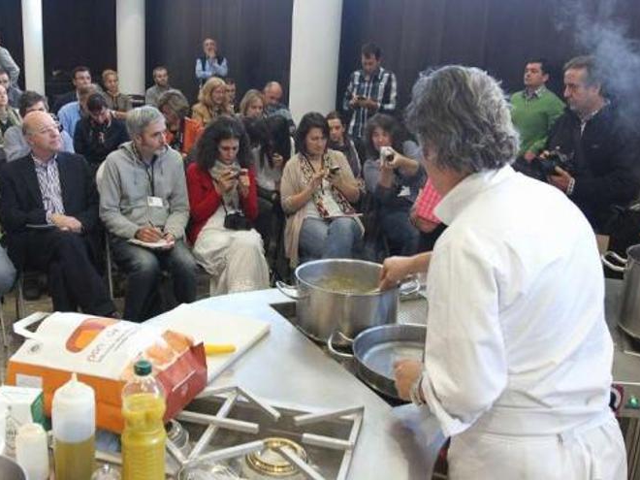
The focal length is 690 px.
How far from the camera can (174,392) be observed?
4.08 ft

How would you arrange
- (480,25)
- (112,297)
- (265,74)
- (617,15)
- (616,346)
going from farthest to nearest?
(265,74)
(480,25)
(617,15)
(112,297)
(616,346)

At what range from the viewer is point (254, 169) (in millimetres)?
4246

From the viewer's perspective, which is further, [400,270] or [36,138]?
[36,138]

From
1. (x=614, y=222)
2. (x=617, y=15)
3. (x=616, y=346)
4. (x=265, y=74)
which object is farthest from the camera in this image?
(x=265, y=74)

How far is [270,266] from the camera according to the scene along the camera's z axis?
4166 millimetres

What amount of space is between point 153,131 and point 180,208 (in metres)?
0.43

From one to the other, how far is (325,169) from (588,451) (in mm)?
2907

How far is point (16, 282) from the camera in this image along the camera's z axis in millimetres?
3264

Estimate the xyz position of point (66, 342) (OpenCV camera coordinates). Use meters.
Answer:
(-0.47, 0.19, 1.27)

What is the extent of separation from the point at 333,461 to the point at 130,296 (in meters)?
2.32

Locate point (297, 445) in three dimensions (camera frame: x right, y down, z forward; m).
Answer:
(-0.04, 0.37, 1.24)

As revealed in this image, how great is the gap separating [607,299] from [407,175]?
2.03 m

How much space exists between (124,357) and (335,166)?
3031mm

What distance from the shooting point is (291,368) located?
1563 millimetres

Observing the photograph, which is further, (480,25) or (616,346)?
(480,25)

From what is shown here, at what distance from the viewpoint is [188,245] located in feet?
12.1

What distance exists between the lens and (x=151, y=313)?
11.9ft

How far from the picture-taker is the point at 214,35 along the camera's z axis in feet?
35.2

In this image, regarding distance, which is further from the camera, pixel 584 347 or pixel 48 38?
pixel 48 38

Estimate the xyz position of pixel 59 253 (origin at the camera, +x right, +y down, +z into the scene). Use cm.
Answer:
(-126, 7, 330)

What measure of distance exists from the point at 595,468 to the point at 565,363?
228 mm

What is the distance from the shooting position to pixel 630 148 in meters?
3.45
